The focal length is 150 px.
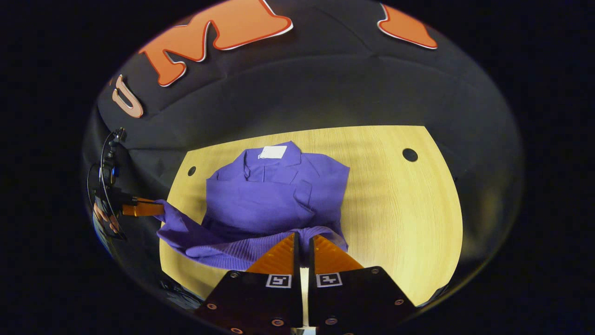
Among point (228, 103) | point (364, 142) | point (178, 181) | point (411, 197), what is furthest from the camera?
point (178, 181)

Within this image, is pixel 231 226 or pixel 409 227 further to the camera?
pixel 231 226

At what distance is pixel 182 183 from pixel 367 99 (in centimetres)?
78.6

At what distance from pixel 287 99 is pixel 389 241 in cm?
46.8

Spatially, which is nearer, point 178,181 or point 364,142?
point 364,142

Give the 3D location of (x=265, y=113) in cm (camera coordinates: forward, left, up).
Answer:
(40.6, 9.8, 19.8)

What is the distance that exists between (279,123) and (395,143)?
0.39m

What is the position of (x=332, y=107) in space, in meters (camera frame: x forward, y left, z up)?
(0.378, -0.096, 0.207)

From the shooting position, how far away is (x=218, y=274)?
0.28 metres

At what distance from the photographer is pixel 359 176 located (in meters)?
0.37

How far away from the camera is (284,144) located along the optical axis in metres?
0.47

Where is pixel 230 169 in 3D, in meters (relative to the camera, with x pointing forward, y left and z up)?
(0.474, 0.233, 0.012)

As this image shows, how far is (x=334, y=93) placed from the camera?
32.2 centimetres

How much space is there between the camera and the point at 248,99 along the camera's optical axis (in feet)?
1.11

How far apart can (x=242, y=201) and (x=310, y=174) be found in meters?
0.20

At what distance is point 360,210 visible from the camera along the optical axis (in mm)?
322

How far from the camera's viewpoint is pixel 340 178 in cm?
37.1

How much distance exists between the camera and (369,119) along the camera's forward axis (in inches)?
16.58

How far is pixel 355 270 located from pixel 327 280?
2.0cm

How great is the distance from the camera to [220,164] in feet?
1.71

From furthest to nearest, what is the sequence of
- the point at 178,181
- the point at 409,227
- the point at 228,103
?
the point at 178,181 → the point at 228,103 → the point at 409,227

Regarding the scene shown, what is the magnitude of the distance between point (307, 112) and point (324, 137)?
116mm

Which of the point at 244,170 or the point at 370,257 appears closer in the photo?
the point at 370,257
